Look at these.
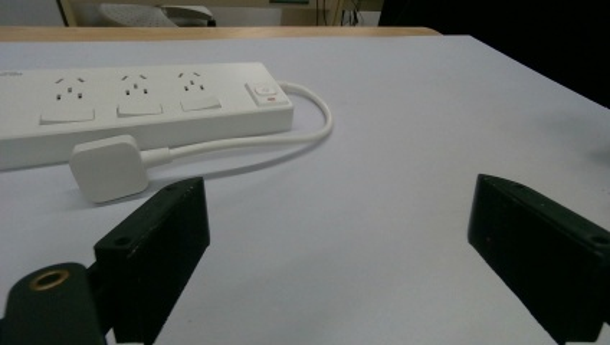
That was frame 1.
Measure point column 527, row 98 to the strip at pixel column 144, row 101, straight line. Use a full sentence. In the real scene, point column 527, row 98 and the strip at pixel column 144, row 101 are separated by 0.492m, point to point.
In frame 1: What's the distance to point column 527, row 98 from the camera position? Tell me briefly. Point column 527, row 98 appears at a camera distance of 0.446m.
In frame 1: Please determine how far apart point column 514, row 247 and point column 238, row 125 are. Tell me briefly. Straight-line distance, point column 514, row 247 to point column 238, row 125: 0.217m.
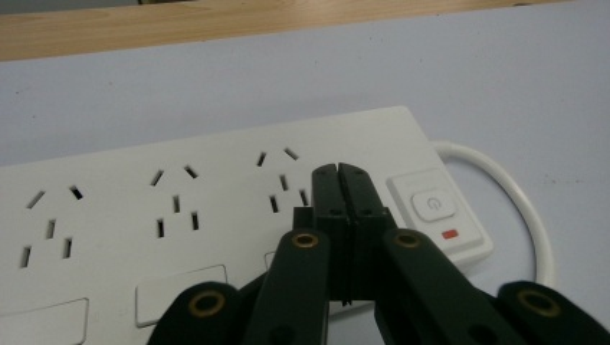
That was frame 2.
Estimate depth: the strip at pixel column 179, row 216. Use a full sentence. From the viewpoint of this photo, the strip at pixel column 179, row 216 is 0.121m away.
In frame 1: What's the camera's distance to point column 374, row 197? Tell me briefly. Point column 374, row 197 lies at roughly 0.245m from the camera.
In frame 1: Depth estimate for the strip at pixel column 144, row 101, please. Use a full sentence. From the lens, the strip at pixel column 144, row 101 is about 0.239m away.
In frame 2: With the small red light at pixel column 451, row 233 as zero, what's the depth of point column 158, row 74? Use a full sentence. The extra depth of point column 158, row 74 over the small red light at pixel column 451, row 233 is 0.076m.
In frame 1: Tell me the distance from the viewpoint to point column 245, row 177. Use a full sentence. From where the picture was taken, point column 245, row 177 is about 0.236m away.
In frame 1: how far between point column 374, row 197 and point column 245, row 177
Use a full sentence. The actual distance between point column 374, row 197 and point column 245, row 177 is close to 0.101m.
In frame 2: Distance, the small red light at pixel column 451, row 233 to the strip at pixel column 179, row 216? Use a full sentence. The small red light at pixel column 451, row 233 and the strip at pixel column 179, row 216 are 0.108m apart.
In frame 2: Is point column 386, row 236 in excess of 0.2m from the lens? No
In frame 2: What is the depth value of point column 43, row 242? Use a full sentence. The distance from the camera to point column 43, row 242 comes out to 0.111m.
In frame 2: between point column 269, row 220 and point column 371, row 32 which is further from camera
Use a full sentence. Comparing point column 269, row 220 with point column 371, row 32, the object at greater depth is point column 371, row 32.
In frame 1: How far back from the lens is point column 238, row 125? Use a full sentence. From the look of it, point column 238, row 125 is 0.258m from the camera.
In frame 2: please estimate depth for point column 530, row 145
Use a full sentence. From the look of it, point column 530, row 145 is 0.194m from the camera.
